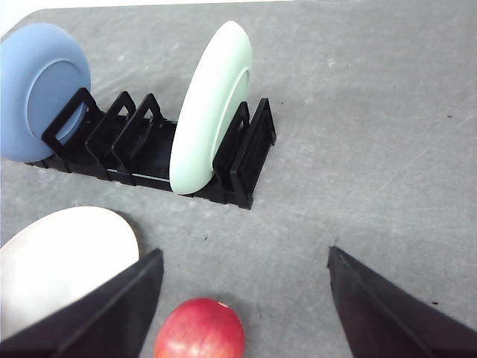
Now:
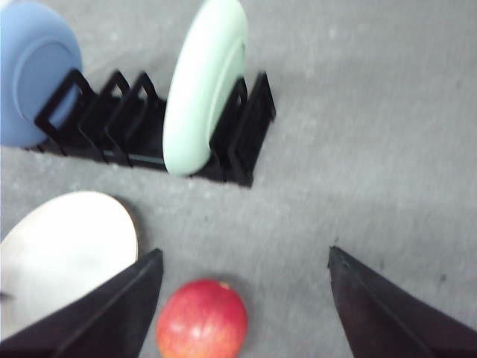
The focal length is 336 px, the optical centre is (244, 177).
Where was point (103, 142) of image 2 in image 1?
[108, 159]
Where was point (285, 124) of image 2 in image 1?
[285, 148]
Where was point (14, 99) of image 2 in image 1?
[24, 116]
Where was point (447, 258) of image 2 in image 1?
[439, 283]
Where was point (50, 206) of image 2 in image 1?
[52, 221]
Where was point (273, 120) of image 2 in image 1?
[273, 144]
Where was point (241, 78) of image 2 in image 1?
[244, 103]
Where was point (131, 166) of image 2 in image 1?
[134, 184]
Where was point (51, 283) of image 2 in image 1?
[49, 298]
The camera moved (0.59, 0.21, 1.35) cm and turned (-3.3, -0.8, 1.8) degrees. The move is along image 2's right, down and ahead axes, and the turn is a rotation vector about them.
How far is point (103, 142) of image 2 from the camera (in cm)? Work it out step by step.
Match in image 1: (108, 159)
Lens distortion: small
Corrected for the turn = (108, 159) rotated by (3.3, 0.8, -1.8) degrees = (112, 144)
Disparity in x = 112 - 103 = 9 px, too small to triangulate
Depth ≈ 47.7 cm
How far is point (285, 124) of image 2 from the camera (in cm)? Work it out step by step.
Match in image 1: (285, 148)
Lens distortion: small
Corrected for the turn = (285, 148) rotated by (3.3, 0.8, -1.8) degrees = (289, 127)
Disparity in x = 289 - 285 = 4 px, too small to triangulate
Depth ≈ 44.9 cm
